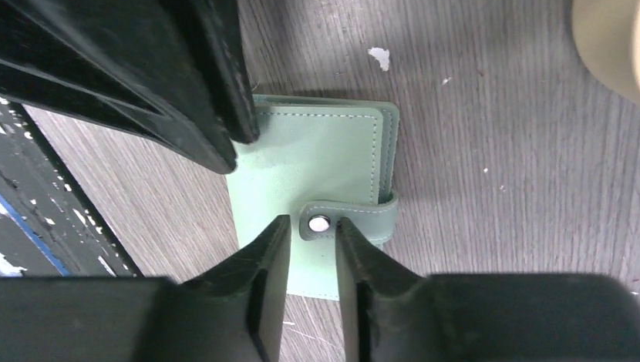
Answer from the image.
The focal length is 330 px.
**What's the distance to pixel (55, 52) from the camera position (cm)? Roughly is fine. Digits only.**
8

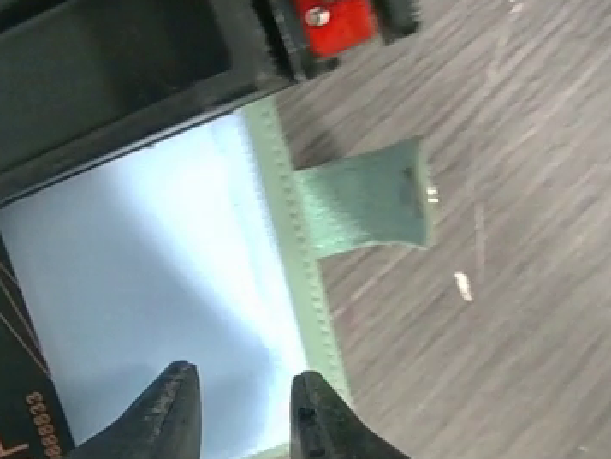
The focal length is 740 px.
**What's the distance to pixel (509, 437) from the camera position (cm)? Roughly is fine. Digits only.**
20

